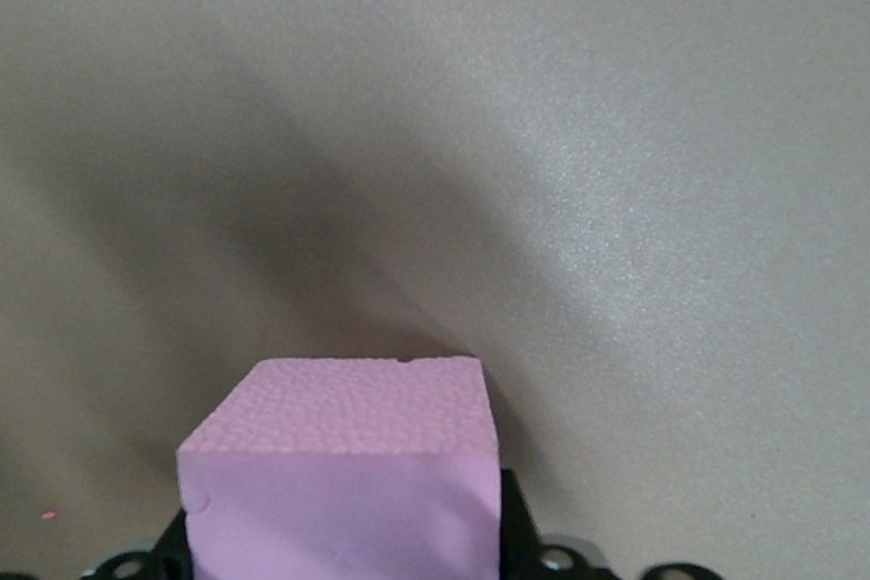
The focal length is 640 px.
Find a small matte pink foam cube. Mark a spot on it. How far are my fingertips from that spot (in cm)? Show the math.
Where the fingertips would meet: pixel (360, 493), depth ~ 16.4 cm
Small matte pink foam cube: pixel (341, 480), depth ~ 11.3 cm
Forward = object depth - fingertip depth = 11.3 - 16.4 = -5.1 cm
Right of the fingertips ~ 0.0 cm
Down from the fingertips ~ -2.1 cm
Distance = sqrt(forward**2 + right**2 + down**2) = sqrt((-5.1)**2 + 0.0**2 + (-2.1)**2) = 5.5 cm
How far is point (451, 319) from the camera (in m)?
0.164
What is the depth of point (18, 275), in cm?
17.1
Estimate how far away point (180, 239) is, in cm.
16.7
